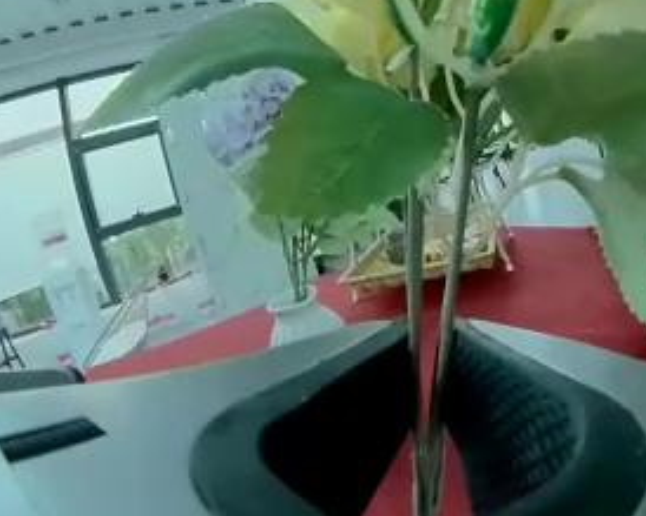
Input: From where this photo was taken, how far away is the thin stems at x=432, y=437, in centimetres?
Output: I'd estimate 11.3cm.
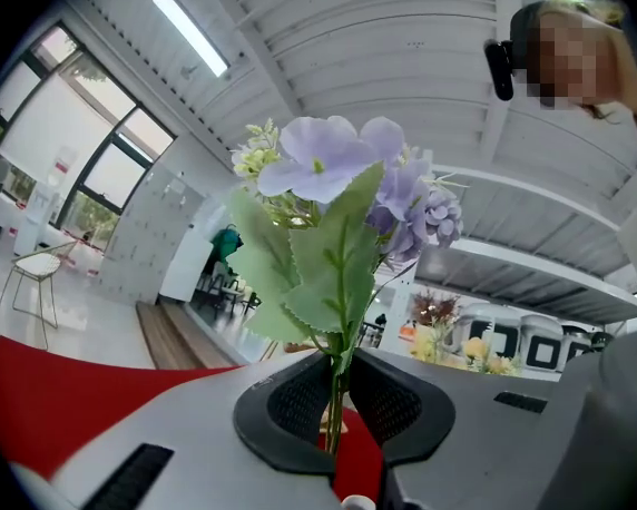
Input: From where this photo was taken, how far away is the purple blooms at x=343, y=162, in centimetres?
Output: I'd estimate 9.5cm.
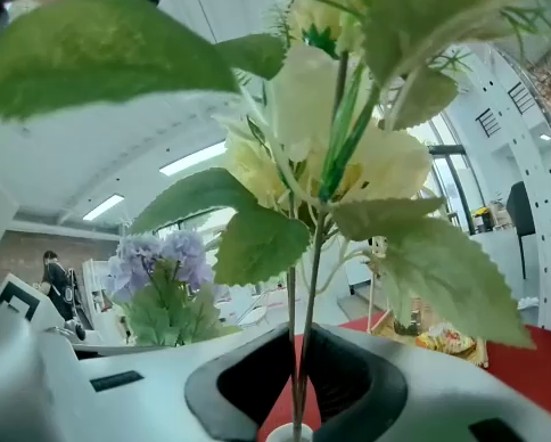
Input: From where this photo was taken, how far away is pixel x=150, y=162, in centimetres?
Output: I'd estimate 224.6cm.
